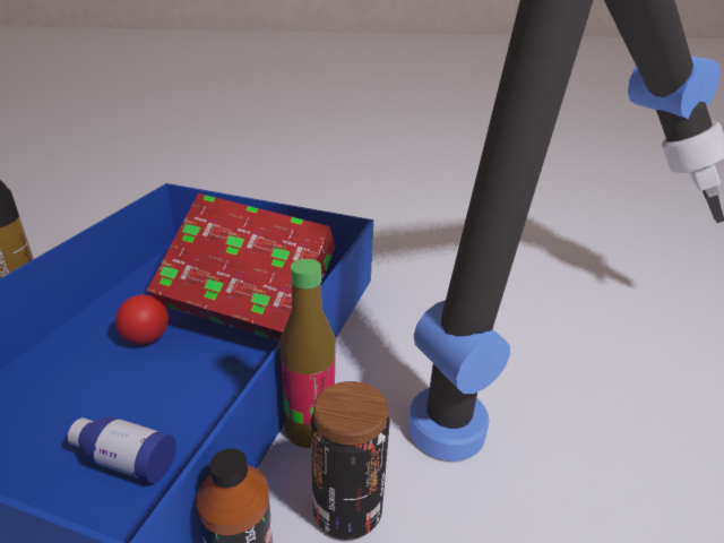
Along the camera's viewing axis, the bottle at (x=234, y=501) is 447 mm out.
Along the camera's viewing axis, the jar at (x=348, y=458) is 467 mm out.
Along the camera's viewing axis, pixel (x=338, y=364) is 756 mm out.
